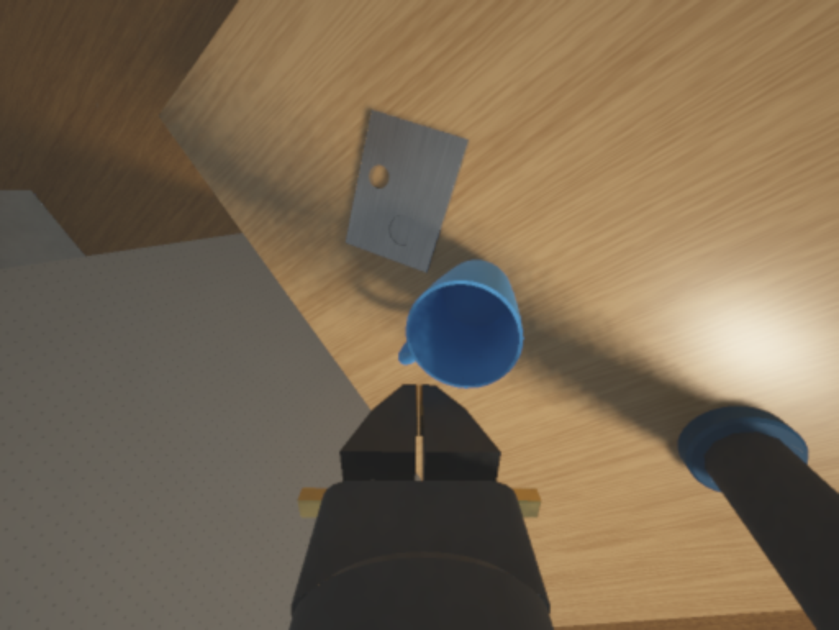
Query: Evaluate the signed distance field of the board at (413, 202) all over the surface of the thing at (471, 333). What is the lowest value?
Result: 0.019 m
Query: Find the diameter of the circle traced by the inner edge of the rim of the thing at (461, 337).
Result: 0.077 m
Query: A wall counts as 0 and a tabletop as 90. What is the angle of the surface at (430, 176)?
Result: 90°
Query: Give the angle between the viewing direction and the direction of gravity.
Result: 25°
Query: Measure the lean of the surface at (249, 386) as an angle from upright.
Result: 0°
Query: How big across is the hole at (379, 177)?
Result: 0.020 m
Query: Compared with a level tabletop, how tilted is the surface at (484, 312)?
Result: 0°
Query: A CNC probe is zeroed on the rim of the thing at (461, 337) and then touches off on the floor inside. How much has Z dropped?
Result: 0.102 m
